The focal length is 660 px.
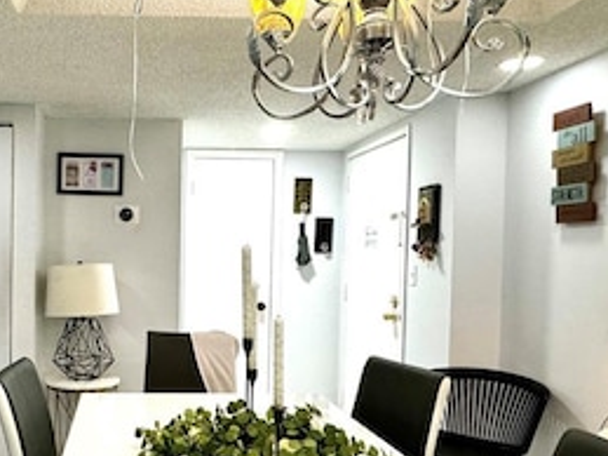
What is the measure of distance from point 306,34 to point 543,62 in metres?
1.07

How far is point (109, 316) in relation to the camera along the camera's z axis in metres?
3.63

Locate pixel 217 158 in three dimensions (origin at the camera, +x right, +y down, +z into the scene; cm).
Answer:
(-68, -53, 505)

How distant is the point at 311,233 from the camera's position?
5.23 m

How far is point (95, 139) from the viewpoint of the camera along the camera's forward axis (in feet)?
12.2

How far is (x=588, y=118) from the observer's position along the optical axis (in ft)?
9.84

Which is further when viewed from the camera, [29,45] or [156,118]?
[156,118]

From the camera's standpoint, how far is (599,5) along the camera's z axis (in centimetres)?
247

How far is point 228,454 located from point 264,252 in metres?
3.77

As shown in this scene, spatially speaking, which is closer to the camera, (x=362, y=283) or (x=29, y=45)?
(x=29, y=45)

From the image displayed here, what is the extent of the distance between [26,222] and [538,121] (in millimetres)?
2513

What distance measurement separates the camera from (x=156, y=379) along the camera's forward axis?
2898 millimetres

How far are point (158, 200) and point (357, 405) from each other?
76.1 inches

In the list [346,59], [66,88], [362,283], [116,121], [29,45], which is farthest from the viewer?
[362,283]

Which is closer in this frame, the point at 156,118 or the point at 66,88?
the point at 66,88

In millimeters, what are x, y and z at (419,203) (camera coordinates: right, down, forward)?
(576, -123, 3826)

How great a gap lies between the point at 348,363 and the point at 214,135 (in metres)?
1.96

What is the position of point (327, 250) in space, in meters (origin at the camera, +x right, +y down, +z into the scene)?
(0.14, 0.18, 5.23)

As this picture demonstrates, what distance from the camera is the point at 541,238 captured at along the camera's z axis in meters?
3.28

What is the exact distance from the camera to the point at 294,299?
5.18 m

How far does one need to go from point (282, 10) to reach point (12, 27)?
1.17 meters

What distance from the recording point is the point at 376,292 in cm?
454

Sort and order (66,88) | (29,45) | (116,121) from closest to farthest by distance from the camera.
(29,45) < (66,88) < (116,121)
